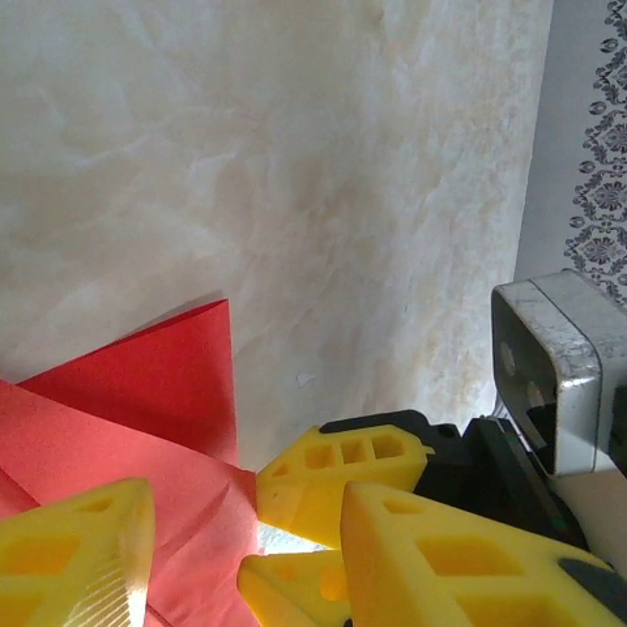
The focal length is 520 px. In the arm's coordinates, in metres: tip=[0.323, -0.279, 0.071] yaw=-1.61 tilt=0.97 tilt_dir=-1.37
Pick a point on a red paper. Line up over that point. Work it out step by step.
Red paper: at (56, 450)
Going straight down, the gripper lands at: (73, 429)
Gap right in the image ≈ -0.005 m
Gap up in the image ≈ -0.003 m
Image right, in the arm's axes = (cos(yaw), sin(yaw)) = (cos(-1.61), sin(-1.61)) = (-0.039, -0.999)
Image up, in the arm's axes = (-sin(yaw), cos(yaw)) = (0.999, -0.039)
Move = gap right * image right + gap up * image up = -0.005 * (-0.039, -0.999) + (-0.003) * (0.999, -0.039) = (-0.003, 0.005) m
Goal = tip + move = (0.323, -0.279) + (-0.003, 0.005) = (0.320, -0.274) m
Distance to move = sqrt((-0.003)^2 + 0.005^2) = 0.006 m
Lined up to begin with (within 0.02 m)? 0.006 < 0.02, so yes
